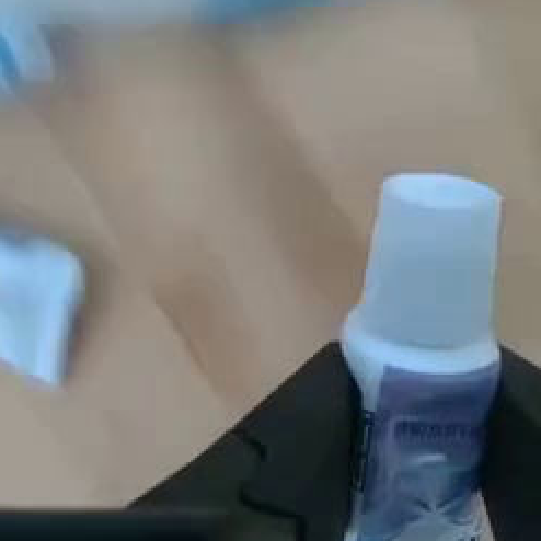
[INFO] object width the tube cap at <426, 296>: 1.6 cm
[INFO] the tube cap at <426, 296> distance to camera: 9.0 cm
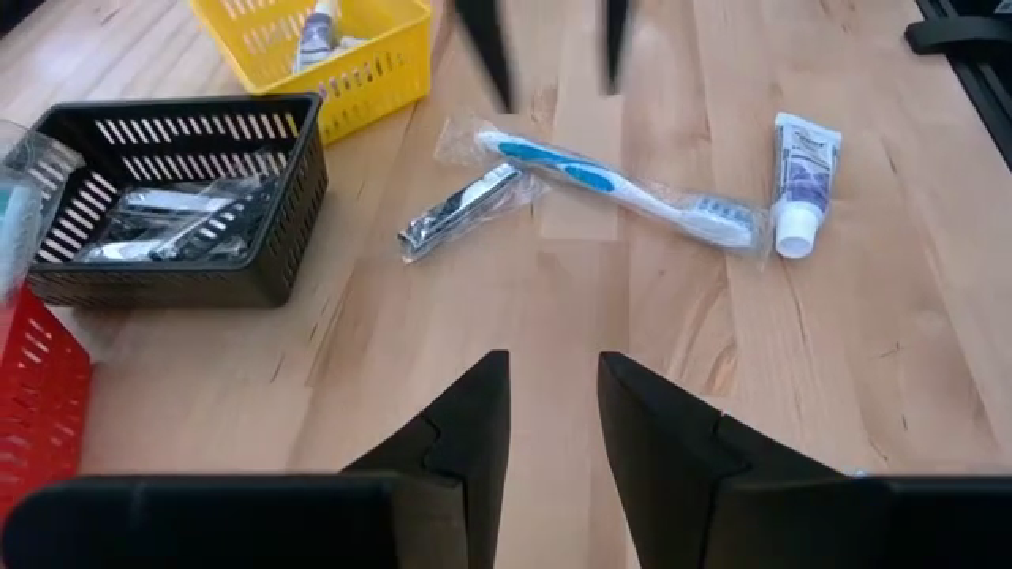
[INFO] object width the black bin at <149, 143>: 14.2 cm
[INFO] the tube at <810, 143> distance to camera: 27.4 cm
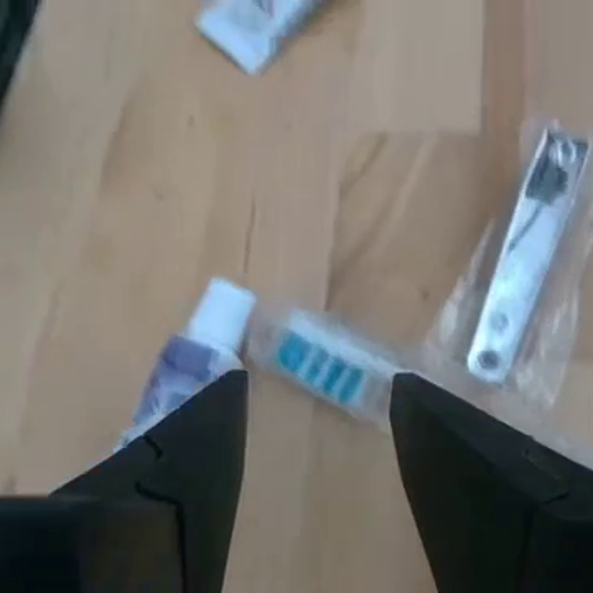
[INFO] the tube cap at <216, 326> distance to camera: 16.2 cm
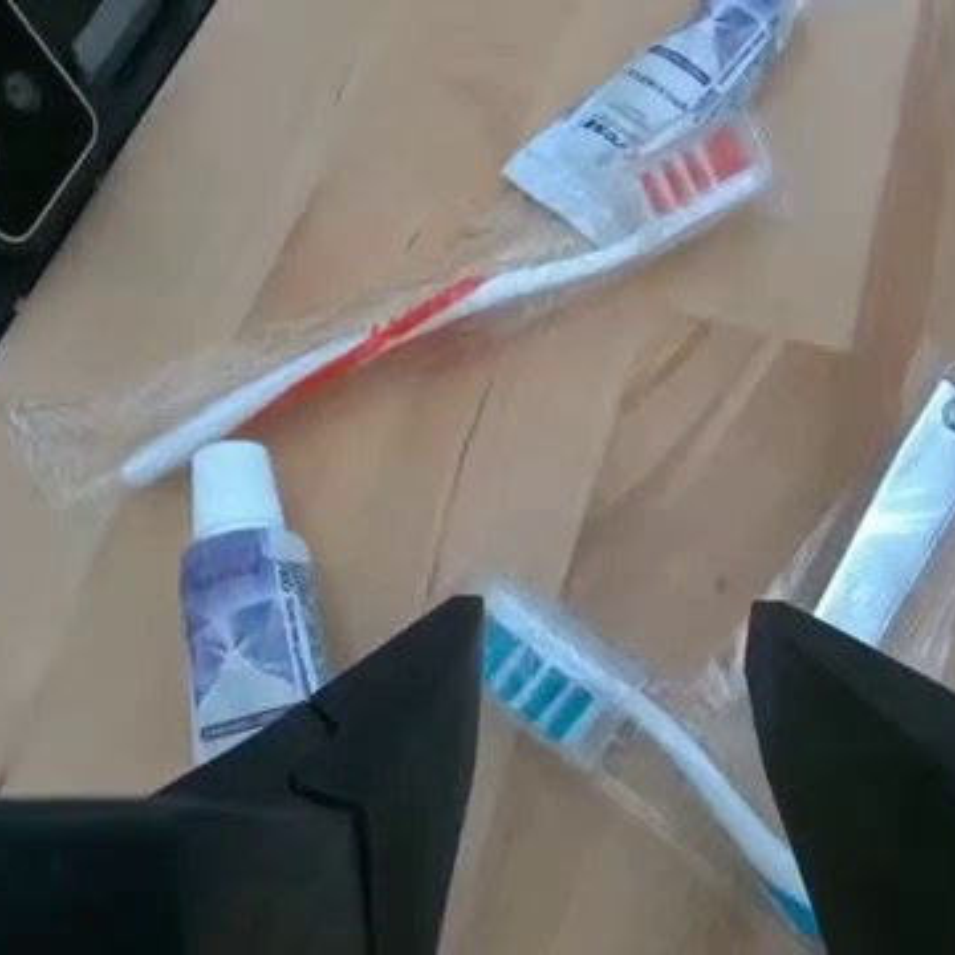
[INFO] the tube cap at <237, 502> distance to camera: 16.7 cm
